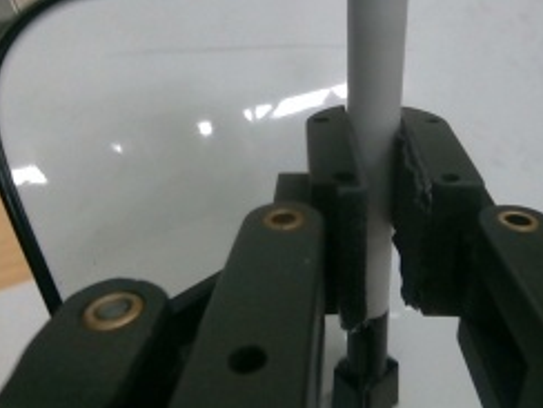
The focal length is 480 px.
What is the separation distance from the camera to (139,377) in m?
0.06

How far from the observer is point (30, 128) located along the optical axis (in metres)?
0.11

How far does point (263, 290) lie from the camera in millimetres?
64

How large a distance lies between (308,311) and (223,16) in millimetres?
95

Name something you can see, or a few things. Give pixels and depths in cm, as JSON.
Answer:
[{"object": "marker", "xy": [374, 103], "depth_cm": 9.7}]

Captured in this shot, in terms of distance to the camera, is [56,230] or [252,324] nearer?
[252,324]

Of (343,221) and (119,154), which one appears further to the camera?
(119,154)

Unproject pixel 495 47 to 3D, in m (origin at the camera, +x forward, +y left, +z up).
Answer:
(0.163, -0.080, 0.056)

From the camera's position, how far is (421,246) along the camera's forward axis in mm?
83

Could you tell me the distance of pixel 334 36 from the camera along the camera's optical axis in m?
0.14

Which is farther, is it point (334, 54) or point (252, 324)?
point (334, 54)

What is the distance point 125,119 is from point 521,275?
9.5 cm

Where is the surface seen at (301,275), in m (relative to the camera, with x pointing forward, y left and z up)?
(0.066, -0.004, -0.010)

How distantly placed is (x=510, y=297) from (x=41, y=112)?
10.4 cm

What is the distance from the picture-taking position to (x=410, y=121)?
101 millimetres

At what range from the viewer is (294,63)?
13.6 cm

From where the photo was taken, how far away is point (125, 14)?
121 millimetres

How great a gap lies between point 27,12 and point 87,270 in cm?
5.9
